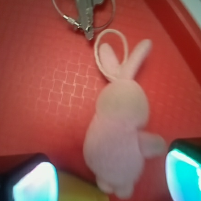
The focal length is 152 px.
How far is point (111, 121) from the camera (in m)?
0.086
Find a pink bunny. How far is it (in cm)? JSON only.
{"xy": [117, 134], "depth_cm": 8.5}
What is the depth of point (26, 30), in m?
0.114
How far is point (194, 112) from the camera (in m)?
0.129
